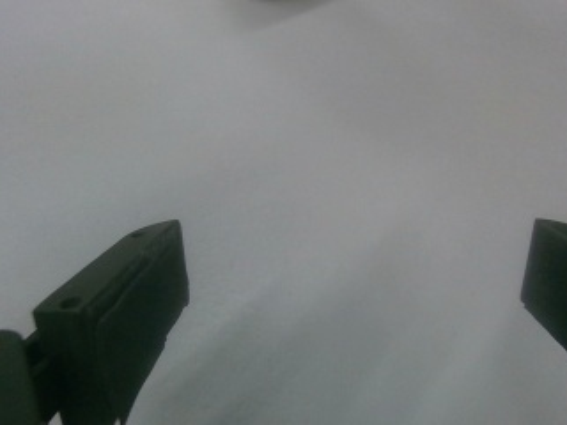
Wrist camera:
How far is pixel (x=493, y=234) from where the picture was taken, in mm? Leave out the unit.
158
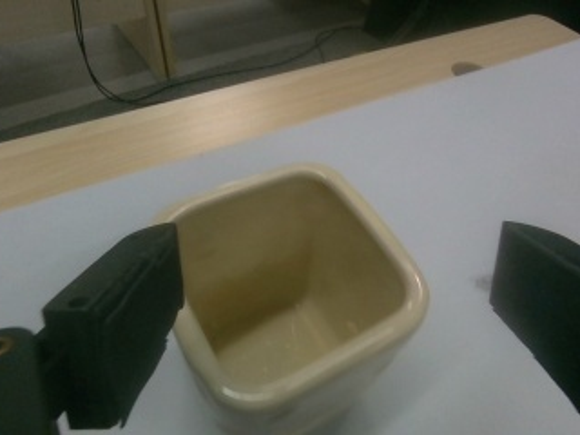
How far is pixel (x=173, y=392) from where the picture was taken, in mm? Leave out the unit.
205
